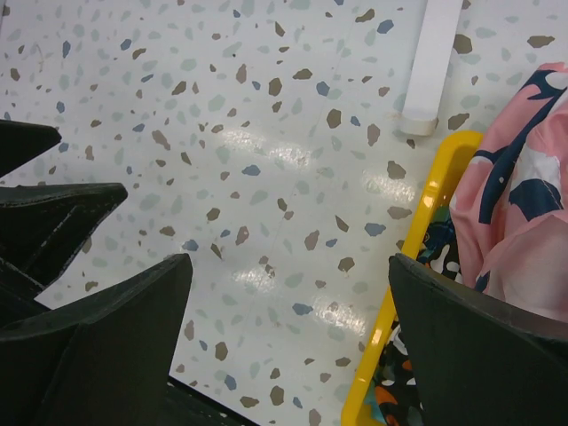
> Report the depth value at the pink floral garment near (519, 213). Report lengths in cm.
17.4 centimetres.
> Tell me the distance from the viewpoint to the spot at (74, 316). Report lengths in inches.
3.1 inches.
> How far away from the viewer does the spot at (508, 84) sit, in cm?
30.0 centimetres.
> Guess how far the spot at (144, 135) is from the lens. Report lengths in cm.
39.3 centimetres.
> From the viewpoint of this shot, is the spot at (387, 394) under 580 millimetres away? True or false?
True.
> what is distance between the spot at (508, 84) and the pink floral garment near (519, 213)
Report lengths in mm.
185 millimetres.
